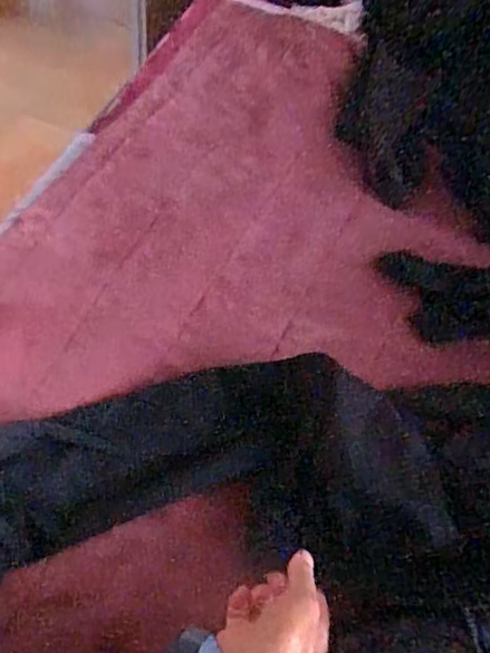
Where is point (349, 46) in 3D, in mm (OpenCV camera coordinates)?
(140, -390, 973)

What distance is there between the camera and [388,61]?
3.102ft

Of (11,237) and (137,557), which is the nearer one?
(137,557)

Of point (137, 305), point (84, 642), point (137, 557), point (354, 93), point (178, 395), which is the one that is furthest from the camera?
point (354, 93)

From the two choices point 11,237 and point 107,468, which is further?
point 11,237

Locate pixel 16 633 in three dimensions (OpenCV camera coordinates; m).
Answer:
(-0.188, 0.253, 0.463)

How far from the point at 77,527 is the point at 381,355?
1.195ft

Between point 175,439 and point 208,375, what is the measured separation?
0.245 feet

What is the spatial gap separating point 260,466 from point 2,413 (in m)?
0.254

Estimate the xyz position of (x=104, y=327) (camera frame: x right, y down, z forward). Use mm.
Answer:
(-154, 6, 658)

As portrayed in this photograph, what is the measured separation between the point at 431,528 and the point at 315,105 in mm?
628

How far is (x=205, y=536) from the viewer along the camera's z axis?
54.6 cm

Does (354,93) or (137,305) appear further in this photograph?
(354,93)

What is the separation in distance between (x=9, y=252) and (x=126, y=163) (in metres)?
0.189

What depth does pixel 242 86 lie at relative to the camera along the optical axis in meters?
0.906

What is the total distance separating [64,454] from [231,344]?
0.208 m

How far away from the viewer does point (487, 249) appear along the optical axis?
0.765m

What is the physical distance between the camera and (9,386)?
1.951 ft

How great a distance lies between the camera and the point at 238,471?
1.913 ft

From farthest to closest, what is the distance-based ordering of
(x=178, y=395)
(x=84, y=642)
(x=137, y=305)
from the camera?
(x=137, y=305) → (x=178, y=395) → (x=84, y=642)

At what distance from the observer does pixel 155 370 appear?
24.52 inches

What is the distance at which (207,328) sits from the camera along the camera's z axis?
66.4cm

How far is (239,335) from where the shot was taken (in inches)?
26.24
